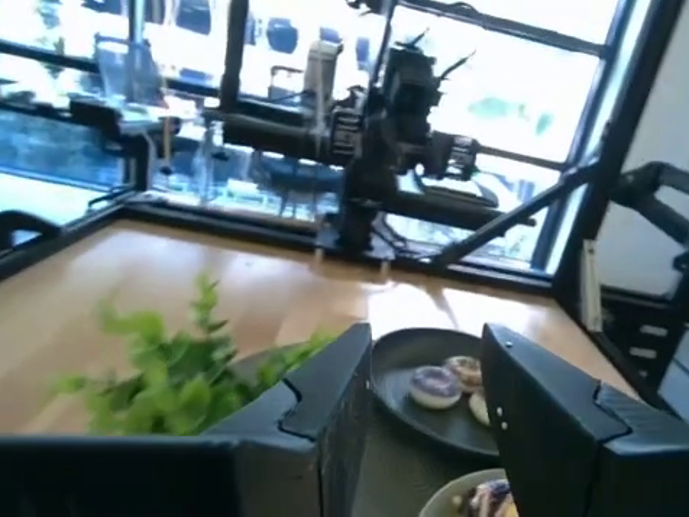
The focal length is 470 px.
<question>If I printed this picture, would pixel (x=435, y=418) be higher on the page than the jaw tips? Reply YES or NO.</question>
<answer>NO.</answer>
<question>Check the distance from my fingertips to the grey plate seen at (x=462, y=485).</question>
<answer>25.6cm.</answer>
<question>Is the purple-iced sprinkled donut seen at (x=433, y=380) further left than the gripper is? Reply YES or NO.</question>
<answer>NO.</answer>
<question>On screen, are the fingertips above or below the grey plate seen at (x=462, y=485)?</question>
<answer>Above.</answer>
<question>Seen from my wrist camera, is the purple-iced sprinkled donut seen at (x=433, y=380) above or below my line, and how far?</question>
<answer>20.1cm down.</answer>
